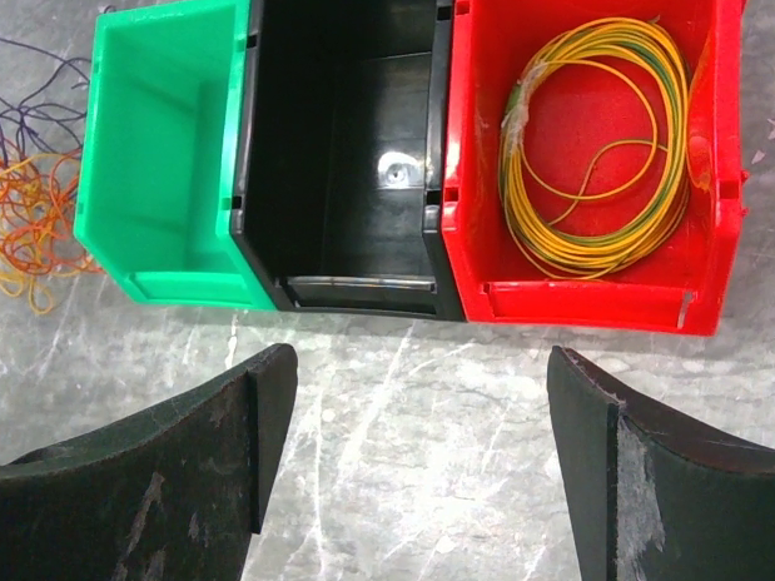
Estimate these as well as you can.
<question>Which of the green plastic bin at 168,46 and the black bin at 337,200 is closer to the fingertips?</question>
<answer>black bin</answer>
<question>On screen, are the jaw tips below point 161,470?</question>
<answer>no</answer>
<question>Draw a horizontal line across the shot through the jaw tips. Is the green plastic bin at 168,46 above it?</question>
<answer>yes</answer>
